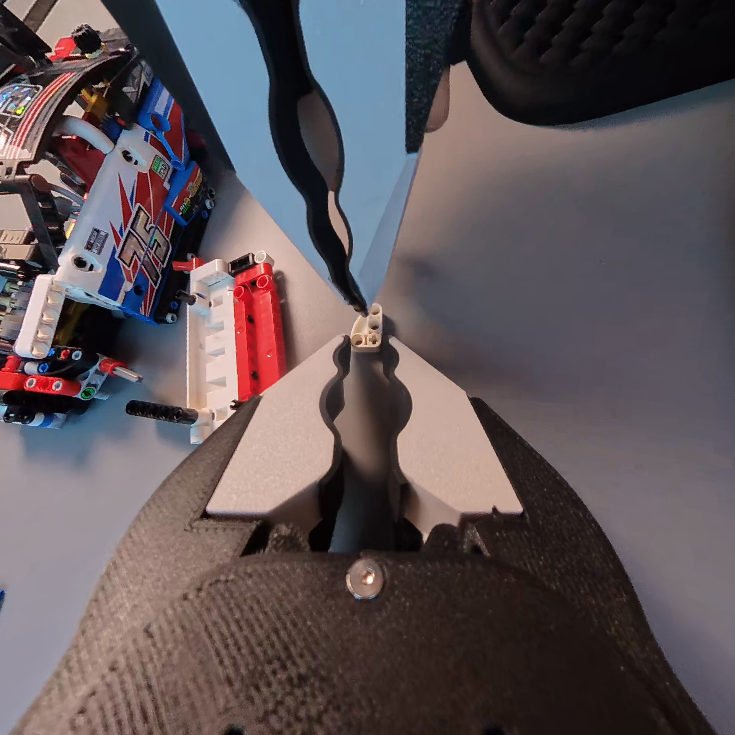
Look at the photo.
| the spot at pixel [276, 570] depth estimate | 5.1 cm. |
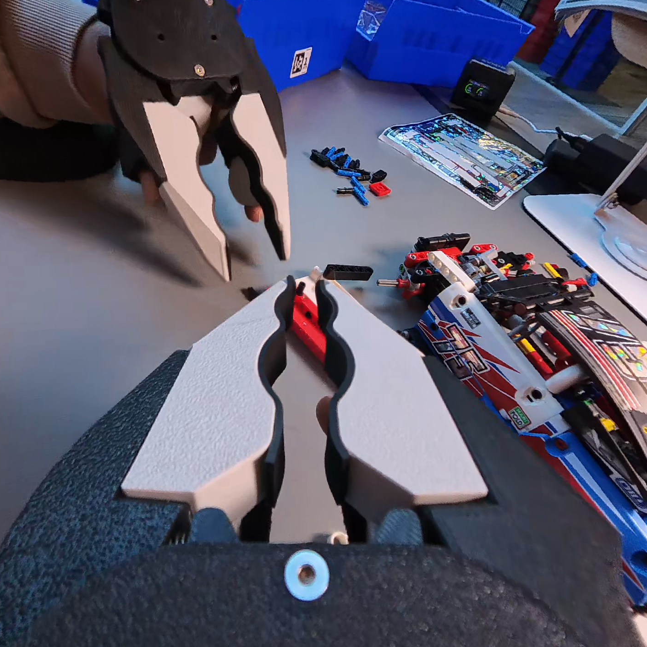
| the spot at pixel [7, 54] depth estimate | 21.9 cm. |
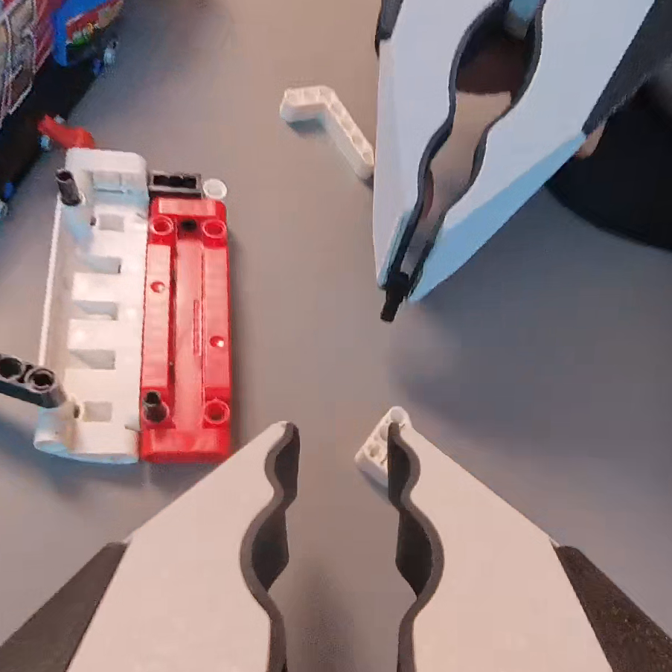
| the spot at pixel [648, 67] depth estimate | 18.0 cm. |
